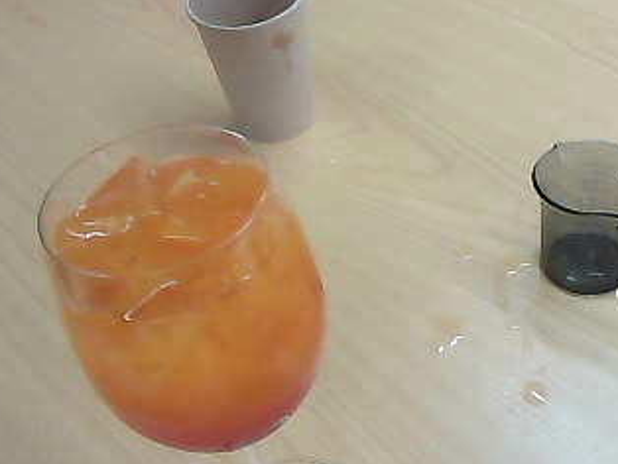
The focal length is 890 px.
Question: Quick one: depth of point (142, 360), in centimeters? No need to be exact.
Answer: Its depth is about 25 cm.

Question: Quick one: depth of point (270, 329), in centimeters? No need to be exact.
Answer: Its depth is about 26 cm.

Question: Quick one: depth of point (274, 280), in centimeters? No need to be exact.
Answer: Its depth is about 25 cm.

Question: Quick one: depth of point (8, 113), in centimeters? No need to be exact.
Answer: Its depth is about 68 cm.

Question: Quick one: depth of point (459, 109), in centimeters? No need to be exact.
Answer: Its depth is about 60 cm.

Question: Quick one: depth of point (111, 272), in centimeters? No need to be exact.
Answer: Its depth is about 25 cm.

